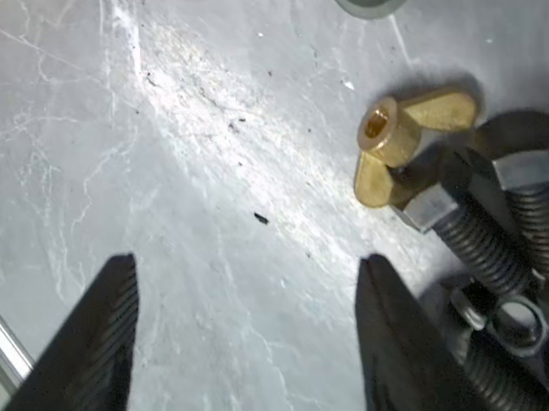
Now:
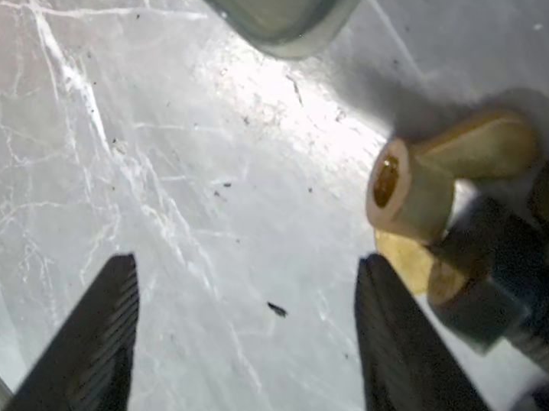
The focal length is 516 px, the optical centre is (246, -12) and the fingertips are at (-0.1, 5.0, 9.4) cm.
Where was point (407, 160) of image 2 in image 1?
[396, 110]
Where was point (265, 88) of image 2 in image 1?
[292, 52]
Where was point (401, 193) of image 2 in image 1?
[387, 130]
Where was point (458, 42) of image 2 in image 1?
[437, 42]
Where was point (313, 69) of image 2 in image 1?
[331, 44]
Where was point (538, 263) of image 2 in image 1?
[464, 189]
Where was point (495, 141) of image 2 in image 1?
[450, 107]
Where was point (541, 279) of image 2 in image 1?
[464, 197]
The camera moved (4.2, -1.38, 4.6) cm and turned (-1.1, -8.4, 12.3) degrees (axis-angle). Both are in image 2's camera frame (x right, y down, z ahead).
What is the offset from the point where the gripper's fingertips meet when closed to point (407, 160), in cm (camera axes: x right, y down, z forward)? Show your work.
In image 1: (396, 110)
Lens distortion: small
Without the rotation = (396, 110) rotated by (1.1, 8.4, -12.3) degrees = (504, 62)
Disparity in y = 62 - 160 = -98 px
Pixels from centre = 62 - (-12) = 74 px
Depth = (focal length * move down - pixels from centre * move ahead) / disparity = (516 * (-1.38) - 74 * 4.6) / (-98) = (-712.08 - 340.4) / (-98) = -1052.48 / (-98) = 10.7 cm
Right of the camera ≈ 3.4 cm
Down from the camera ≈ 3.3 cm
From the fingertips = (right, down, depth) - fingertips = (3.4, 3.3, 10.7) - (-0.1, 5.0, 9.4) = (3.5, -1.7, 1.3) cm
Would the fingertips close on that exact spot? no
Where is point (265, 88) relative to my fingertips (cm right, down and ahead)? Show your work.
In image 1: (292, 52)
Lens distortion: small
Without the rotation = (292, 52) rotated by (1.1, 8.4, -12.3) degrees = (381, 24)
Disparity in x = 381 - 265 = 116 px
Pixels from centre = 381 - 246 = 135 px
Depth = (focal length * move right - pixels from centre * move ahead) / disparity = (516 * 4.2 - 135 * 4.6) / 116 = (2167.2 - 621) / 116 = 1546.2 / 116 = 13.3 cm
Right of the camera ≈ 0.5 cm
Down from the camera ≈ 2.4 cm
From the fingertips = (right, down, depth) - fingertips = (0.5, 2.4, 13.3) - (-0.1, 5.0, 9.4) = (0.6, -2.6, 3.9) cm
Would the fingertips close on that exact spot? no
